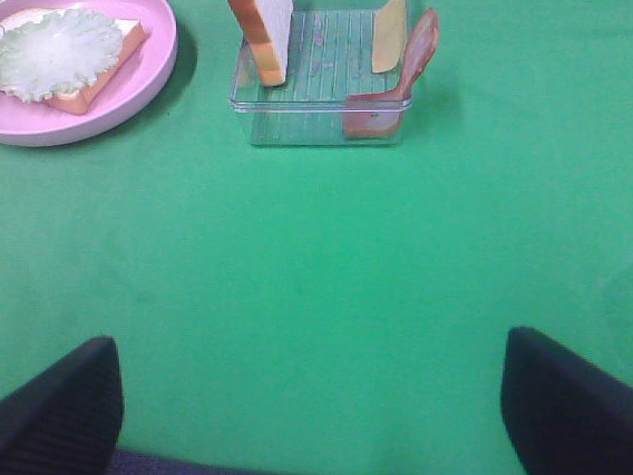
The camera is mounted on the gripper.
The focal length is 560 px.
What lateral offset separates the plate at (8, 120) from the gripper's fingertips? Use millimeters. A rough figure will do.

left by 239 millimeters

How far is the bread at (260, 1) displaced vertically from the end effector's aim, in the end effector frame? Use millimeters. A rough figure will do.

up by 80 millimeters

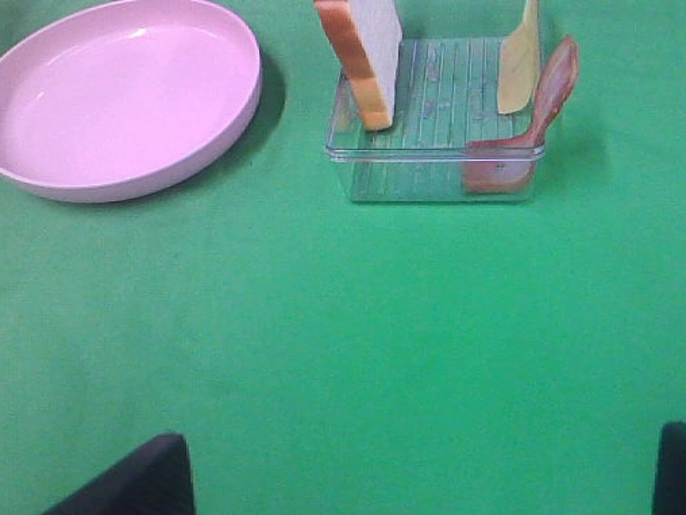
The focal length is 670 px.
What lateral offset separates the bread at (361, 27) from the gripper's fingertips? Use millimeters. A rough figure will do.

left by 27 millimeters

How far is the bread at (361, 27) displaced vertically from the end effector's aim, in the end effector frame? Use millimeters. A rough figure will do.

up by 80 millimeters

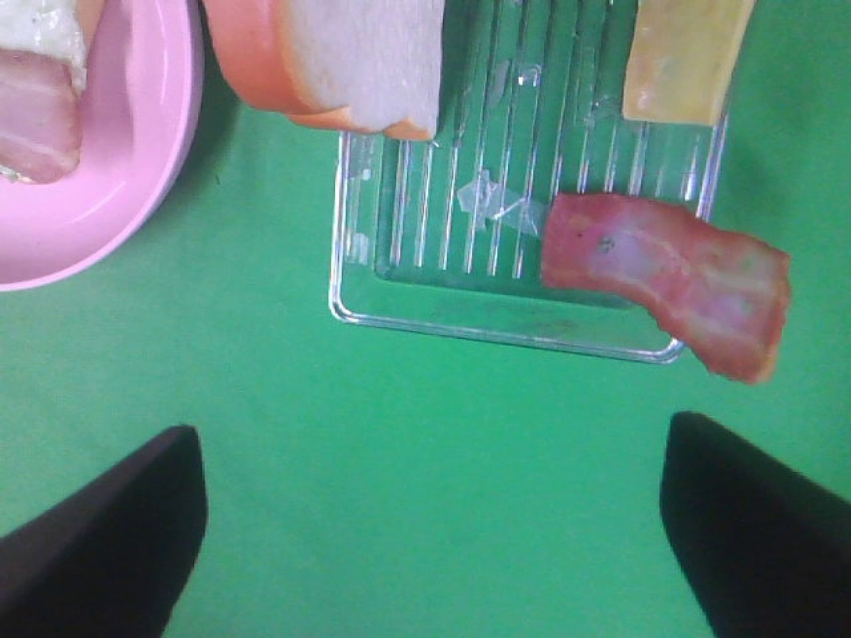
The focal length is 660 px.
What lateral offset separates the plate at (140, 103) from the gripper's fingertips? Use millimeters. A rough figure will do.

left by 121 millimeters

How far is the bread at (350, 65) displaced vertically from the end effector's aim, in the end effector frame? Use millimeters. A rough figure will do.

up by 66 millimeters

